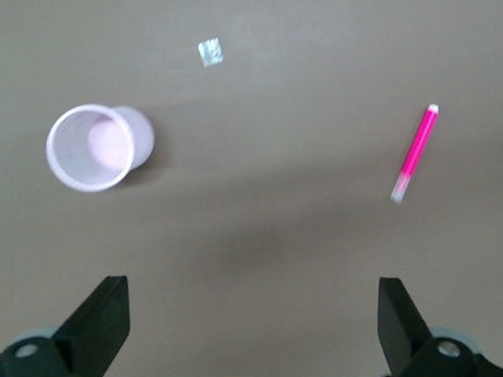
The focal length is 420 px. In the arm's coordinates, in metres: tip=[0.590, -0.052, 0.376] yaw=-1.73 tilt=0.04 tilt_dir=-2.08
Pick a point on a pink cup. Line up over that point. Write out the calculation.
Pink cup: pixel (102, 148)
Where the gripper would land: (263, 146)
Gap right in the picture: about -0.201 m
Gap up in the picture: about 0.004 m
Picture right, in the arm's axes = (cos(yaw), sin(yaw)) = (cos(-1.73), sin(-1.73)) = (-0.159, -0.987)
Picture up, in the arm's axes = (-sin(yaw), cos(yaw)) = (0.987, -0.159)
Move = gap right * picture right + gap up * picture up = -0.201 * (-0.159, -0.987) + 0.004 * (0.987, -0.159) = (0.036, 0.198) m
New position = tip + move = (0.590, -0.052) + (0.036, 0.198) = (0.626, 0.146) m
Length of the move = sqrt(0.036^2 + 0.198^2) = 0.201 m
Lined up to begin with (within 0.02 m)? 0.201 >= 0.02, so no
